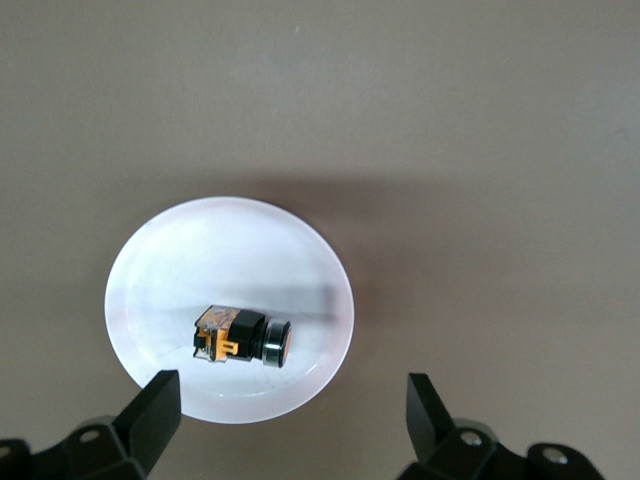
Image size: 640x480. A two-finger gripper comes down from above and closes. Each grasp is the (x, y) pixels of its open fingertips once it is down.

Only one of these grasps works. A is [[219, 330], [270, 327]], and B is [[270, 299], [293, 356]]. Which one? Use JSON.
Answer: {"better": "B", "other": "too_narrow"}

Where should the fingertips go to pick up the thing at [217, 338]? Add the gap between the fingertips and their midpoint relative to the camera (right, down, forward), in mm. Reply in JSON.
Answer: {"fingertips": [[189, 331], [301, 326]], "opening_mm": 86, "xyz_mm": [-60, 68, 300]}

